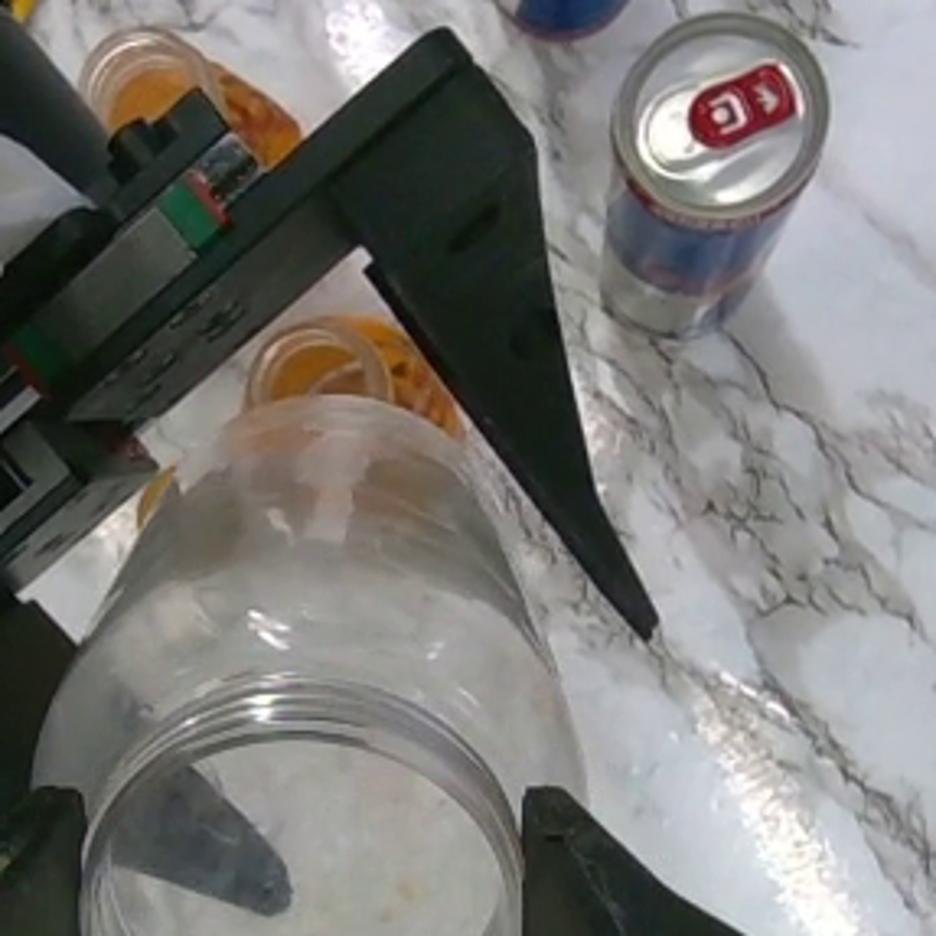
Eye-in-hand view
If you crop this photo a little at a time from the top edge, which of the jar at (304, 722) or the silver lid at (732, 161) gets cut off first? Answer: the silver lid
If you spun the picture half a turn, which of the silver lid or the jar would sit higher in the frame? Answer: the jar
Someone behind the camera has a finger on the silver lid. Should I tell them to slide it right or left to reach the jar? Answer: left
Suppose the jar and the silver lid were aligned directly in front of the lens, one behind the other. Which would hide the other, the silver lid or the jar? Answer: the jar
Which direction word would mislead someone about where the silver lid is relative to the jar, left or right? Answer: left
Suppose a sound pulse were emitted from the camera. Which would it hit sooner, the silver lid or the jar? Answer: the jar
